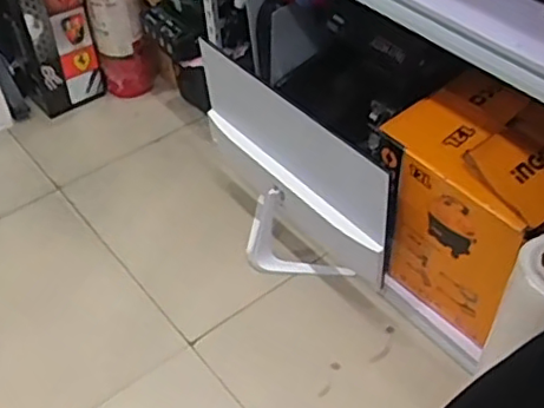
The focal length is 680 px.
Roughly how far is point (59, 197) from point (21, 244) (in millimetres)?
172

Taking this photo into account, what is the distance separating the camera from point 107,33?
6.176ft

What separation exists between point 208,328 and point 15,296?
44.1cm

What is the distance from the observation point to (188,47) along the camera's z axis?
166.3 centimetres

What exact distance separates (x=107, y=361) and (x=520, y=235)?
0.837m

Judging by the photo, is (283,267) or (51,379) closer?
(51,379)

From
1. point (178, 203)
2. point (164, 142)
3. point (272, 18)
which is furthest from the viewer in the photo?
point (164, 142)

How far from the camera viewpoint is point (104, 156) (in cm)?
194.0

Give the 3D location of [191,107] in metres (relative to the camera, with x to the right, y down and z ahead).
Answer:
(-0.233, -0.279, 1.971)

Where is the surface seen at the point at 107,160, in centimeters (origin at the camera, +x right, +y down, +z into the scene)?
(-46.7, -12.3, 194.0)

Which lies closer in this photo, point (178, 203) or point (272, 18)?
point (272, 18)

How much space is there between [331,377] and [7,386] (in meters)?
0.640

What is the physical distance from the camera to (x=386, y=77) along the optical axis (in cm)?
136.5

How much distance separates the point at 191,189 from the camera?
5.731ft

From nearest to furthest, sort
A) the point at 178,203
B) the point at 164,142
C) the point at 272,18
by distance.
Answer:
the point at 272,18
the point at 178,203
the point at 164,142

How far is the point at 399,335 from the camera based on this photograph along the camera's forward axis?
4.555 feet

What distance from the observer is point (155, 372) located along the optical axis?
1.352m

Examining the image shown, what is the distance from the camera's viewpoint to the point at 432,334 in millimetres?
1377

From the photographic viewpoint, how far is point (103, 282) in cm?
152.4

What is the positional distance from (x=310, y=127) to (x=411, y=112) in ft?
0.607

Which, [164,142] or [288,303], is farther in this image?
[164,142]

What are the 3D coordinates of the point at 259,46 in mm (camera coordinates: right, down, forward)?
(-30, -369, 1583)

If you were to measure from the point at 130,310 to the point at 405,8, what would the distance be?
0.867 m
